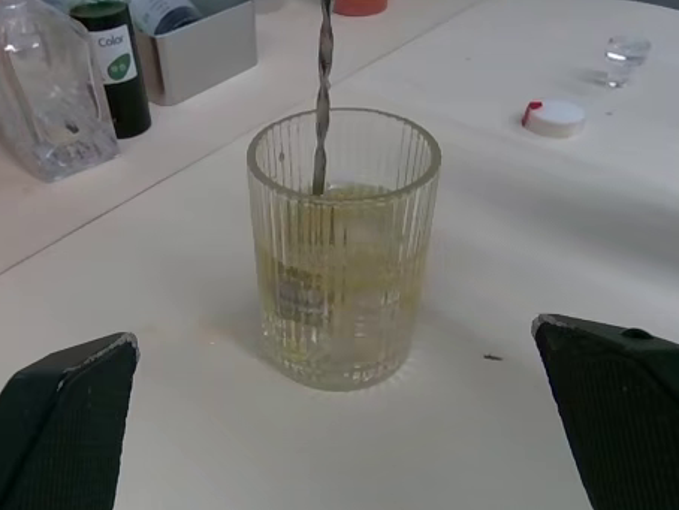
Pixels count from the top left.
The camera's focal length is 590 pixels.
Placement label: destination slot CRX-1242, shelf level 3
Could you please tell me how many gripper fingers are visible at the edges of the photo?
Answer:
Two gripper fingers
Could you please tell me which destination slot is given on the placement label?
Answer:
The destination slot on the label is CRX-1242.
Is the white cap at 554,117's width under 90 mm?
Answer:
yes
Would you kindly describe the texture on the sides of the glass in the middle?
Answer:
The glass has vertical ridges running around its sides.
Find the distance between the white cap at 554,117 and the thing at 195,45. [mm]
Answer:
264
Depth of the thing at 195,45 from the viewer (mm)?
Answer:
444
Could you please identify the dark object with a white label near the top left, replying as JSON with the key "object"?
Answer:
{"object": "bottle"}
